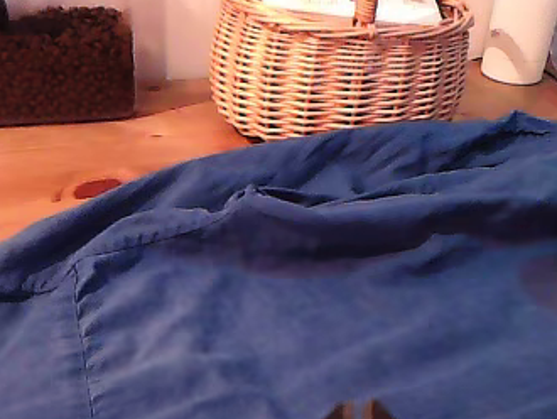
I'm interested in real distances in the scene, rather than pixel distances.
As the crow flies, point 318,323 to point 93,95 is 33.6 cm.
A straight line from point 103,125 to point 51,171 would be 9.1 cm long.
The range from the camera to point 318,323 is 44.2 cm.
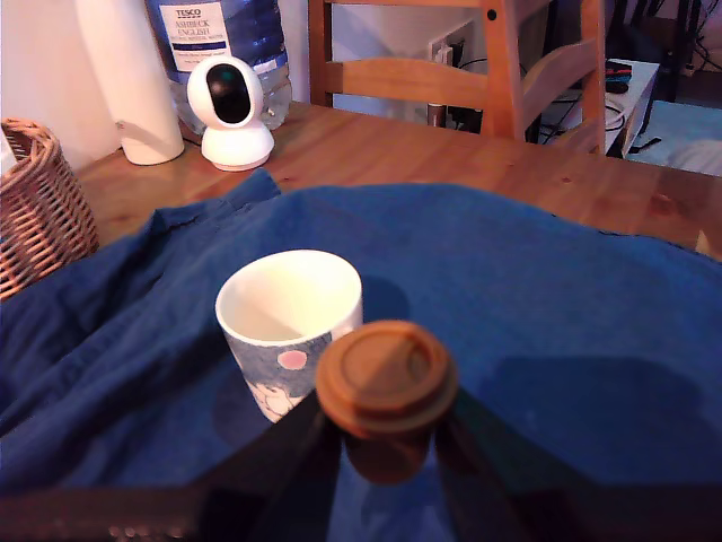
As the crow flies, the coffee cup near 290,325 to the reddish-brown capsule near 387,384 is 22.7 cm.
A straight line from the blue cloth near 542,294 to point 386,251 would be 12.8 cm long.
The range from the camera to the coffee cup near 290,325 is 32.3 cm.
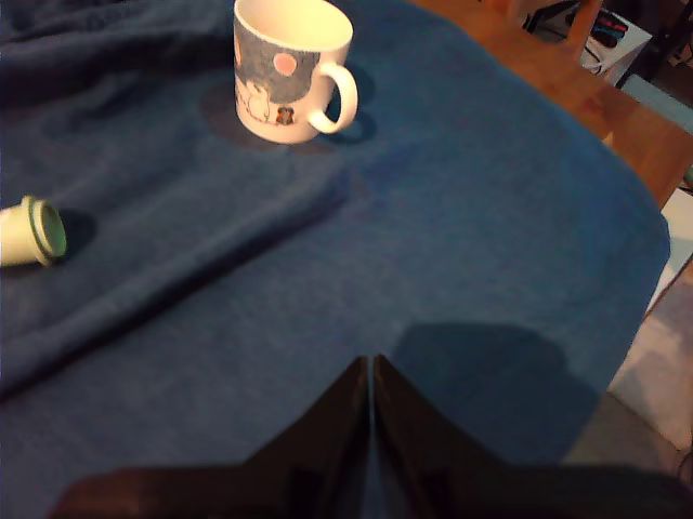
As the crow flies, the pod near 30,229 to point 10,212 is 1.6 cm.
A straight line from point 383,202 to point 610,25 would be 182.0 cm long.
The range from the camera to the pod near 30,229 is 24.1 cm.
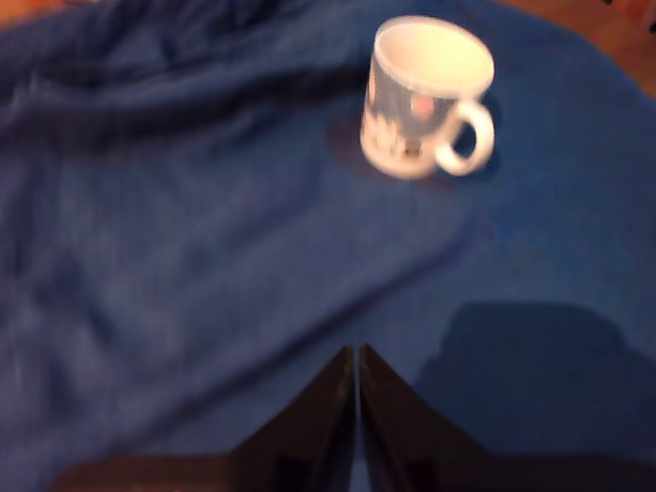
As the crow flies, the wooden tabletop near 590,26 to point 562,447 is 50.0 cm.
A straight line from point 39,278 to point 456,92 would be 26.4 cm long.
The range from the camera to point 562,447 is 25.7 cm.
